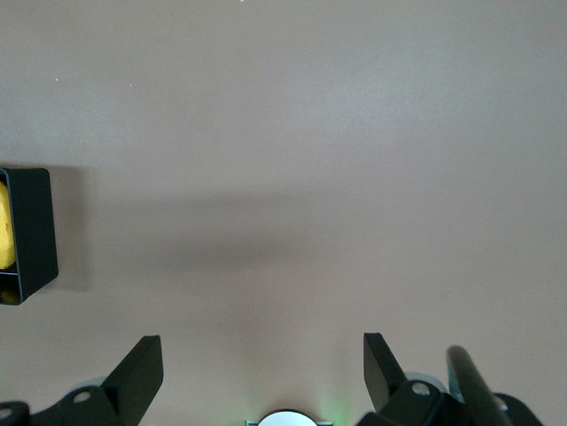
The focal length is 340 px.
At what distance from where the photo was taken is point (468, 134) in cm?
57.3

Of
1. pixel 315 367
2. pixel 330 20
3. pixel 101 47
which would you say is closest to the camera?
pixel 330 20

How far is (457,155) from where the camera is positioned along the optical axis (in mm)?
582

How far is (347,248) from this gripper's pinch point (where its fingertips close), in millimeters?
483

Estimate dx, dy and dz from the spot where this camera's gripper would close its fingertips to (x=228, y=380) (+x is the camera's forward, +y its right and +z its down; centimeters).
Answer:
(54.5, -10.9, 28.5)

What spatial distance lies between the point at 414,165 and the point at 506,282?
278 mm

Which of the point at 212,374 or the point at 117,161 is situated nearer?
the point at 117,161

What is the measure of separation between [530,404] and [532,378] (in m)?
0.057

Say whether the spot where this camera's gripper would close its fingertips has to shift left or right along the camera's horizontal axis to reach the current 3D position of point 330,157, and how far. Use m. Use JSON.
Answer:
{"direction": "right", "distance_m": 0.090}

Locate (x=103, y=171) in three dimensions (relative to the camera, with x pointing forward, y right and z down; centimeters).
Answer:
(63.6, -34.1, -8.0)

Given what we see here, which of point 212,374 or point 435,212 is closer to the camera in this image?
point 435,212

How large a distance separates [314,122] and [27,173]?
1.638ft

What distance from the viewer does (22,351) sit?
73.3 cm

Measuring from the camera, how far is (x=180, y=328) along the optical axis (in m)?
0.693

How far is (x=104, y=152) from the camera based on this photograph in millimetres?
628

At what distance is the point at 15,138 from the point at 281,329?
62.1 centimetres

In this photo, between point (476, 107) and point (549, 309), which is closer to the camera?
point (476, 107)

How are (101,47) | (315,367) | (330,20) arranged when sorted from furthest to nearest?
1. (315,367)
2. (101,47)
3. (330,20)

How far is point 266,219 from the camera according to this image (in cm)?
63.2

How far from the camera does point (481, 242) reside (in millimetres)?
610

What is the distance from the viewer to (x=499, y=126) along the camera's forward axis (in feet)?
1.860

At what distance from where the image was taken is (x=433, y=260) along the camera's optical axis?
62.3 cm

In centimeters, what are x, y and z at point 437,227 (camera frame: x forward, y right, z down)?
(61.0, 27.0, 2.4)

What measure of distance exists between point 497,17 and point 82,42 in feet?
2.258

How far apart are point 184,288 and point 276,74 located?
0.434 m

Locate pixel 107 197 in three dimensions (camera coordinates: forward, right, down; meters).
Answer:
(0.646, -0.338, -0.032)

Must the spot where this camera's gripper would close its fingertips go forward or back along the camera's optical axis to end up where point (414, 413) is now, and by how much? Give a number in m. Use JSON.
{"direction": "back", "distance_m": 0.070}
